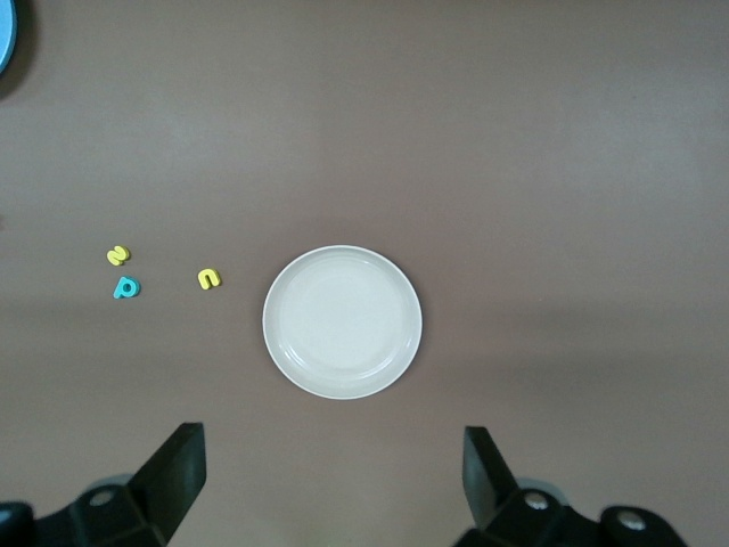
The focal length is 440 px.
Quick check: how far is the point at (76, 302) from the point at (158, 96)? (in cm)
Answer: 29.0 centimeters.
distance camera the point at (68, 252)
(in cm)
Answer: 56.9 centimeters.
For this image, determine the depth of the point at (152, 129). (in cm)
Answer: 54.1 centimeters.
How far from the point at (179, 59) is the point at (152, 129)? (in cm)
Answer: 9.0 centimeters.
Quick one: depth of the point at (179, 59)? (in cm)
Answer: 52.7 centimeters.
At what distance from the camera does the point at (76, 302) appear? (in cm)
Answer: 58.0 centimeters.
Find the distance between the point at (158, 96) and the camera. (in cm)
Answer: 53.4 centimeters.
